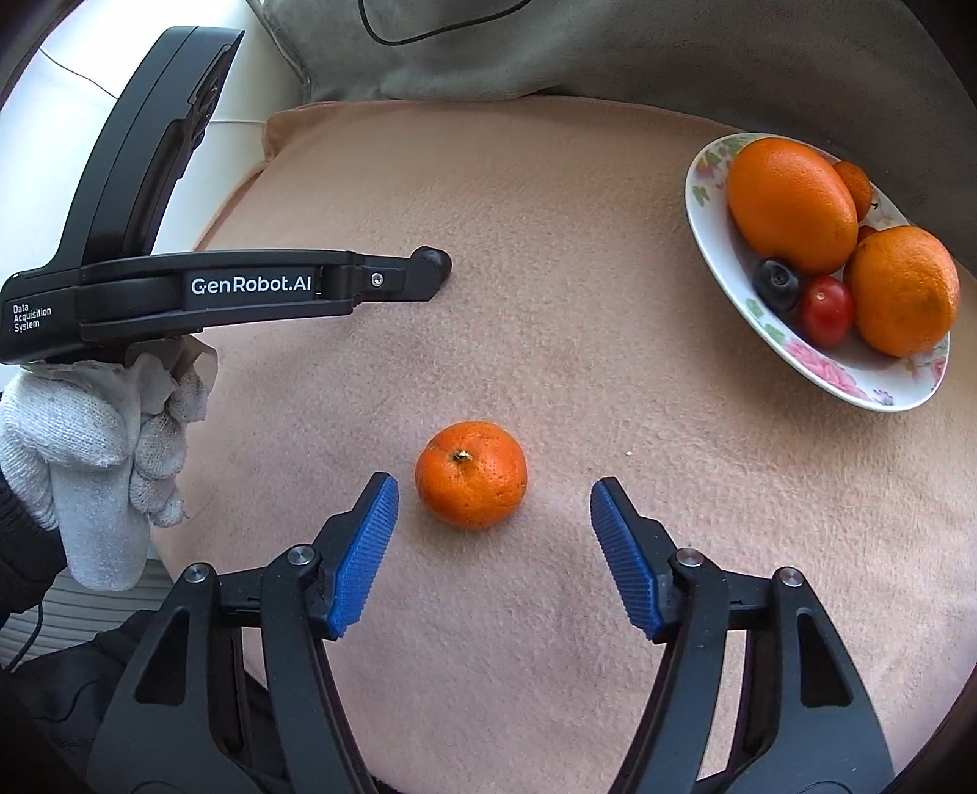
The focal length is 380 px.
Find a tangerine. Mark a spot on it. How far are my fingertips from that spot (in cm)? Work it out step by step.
Where the fingertips would meet: at (494, 488), depth ≈ 12.9 cm
Tangerine: at (469, 473), depth ≈ 12.1 cm
Ahead = object depth - fingertip depth = 12.1 - 12.9 = -0.8 cm
Right of the fingertips ≈ -0.8 cm
Down from the fingertips ≈ -0.8 cm
Total distance = sqrt(ahead^2 + right^2 + down^2) = sqrt((-0.8)^2 + (-0.8)^2 + (-0.8)^2) = 1.4 cm
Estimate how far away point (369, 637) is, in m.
0.134
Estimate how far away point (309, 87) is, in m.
0.294
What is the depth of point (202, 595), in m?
0.052
